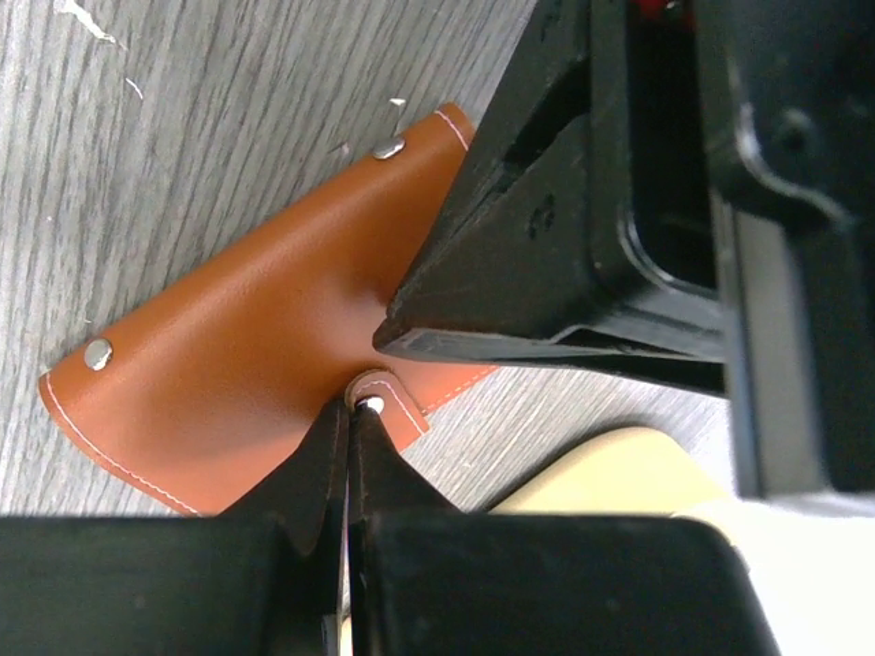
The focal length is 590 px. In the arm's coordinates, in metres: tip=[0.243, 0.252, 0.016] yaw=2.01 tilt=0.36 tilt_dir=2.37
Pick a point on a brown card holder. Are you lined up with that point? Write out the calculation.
Brown card holder: pixel (235, 371)
Where the gripper would land: (326, 369)
Offset right in the image ≈ -0.024 m
Offset up in the image ≈ 0.019 m
Image right, in the arm's axes = (cos(yaw), sin(yaw)) = (cos(2.01), sin(2.01)) = (-0.425, 0.905)
Image up, in the arm's axes = (-sin(yaw), cos(yaw)) = (-0.905, -0.425)
Move = offset right × image right + offset up × image up = -0.024 × (-0.425, 0.905) + 0.019 × (-0.905, -0.425) = (-0.007, -0.030) m
Target = tip + move = (0.243, 0.252) + (-0.007, -0.030) = (0.236, 0.222) m
Distance to move = √((-0.007)² + (-0.030)²) = 0.031 m
Lined up (within 0.02 m)? 0.031 ≥ 0.02, so no
